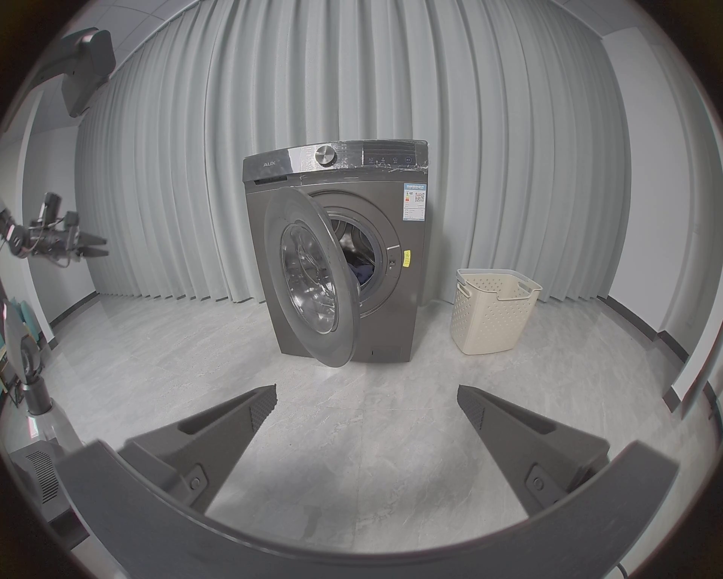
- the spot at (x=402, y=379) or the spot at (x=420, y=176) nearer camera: the spot at (x=420, y=176)
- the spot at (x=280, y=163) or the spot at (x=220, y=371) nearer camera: the spot at (x=280, y=163)
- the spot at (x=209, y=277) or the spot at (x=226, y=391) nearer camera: the spot at (x=226, y=391)
